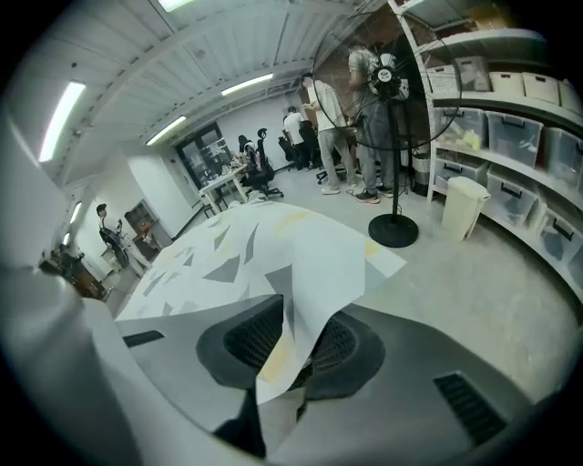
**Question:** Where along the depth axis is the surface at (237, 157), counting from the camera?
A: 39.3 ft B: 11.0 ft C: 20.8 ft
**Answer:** B

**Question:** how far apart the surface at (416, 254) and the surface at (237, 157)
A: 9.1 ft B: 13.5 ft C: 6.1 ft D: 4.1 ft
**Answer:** B

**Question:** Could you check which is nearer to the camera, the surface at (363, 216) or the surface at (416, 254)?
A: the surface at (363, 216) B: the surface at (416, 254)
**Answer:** B

